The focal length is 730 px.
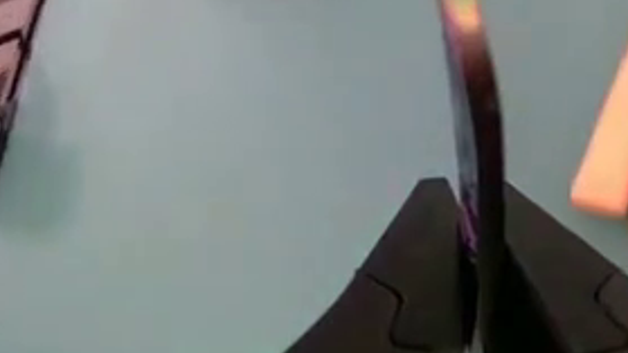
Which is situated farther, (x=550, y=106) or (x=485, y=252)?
(x=550, y=106)

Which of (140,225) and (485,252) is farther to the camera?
(140,225)

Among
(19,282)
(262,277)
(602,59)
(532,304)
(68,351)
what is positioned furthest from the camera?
(19,282)

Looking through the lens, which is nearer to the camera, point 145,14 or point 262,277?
point 262,277

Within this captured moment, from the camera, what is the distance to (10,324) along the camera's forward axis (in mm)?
371

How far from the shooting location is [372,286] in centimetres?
7.4

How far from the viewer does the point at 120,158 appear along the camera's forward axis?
0.39 m

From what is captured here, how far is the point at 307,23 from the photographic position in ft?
1.19

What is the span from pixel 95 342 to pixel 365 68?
16.9cm

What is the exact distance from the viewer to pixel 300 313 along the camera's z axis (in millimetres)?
289

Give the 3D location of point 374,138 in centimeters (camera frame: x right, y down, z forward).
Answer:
(2.6, -1.6, 30.8)

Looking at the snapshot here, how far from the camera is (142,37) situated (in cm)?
42.6

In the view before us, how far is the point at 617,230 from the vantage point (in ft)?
0.78

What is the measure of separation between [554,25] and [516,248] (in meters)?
0.23

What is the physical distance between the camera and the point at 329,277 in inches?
11.39

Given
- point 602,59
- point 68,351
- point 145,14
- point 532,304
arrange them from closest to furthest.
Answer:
point 532,304 < point 602,59 < point 68,351 < point 145,14

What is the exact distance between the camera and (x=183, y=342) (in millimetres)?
312

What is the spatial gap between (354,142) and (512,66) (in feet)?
0.24

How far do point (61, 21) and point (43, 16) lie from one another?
0.02 meters

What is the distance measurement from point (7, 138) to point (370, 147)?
9.53 inches

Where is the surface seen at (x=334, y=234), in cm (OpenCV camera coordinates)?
(0.9, 2.3, 29.7)

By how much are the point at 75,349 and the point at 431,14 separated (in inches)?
8.54

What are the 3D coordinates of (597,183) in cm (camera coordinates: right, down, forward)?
(9.5, 0.2, 23.9)
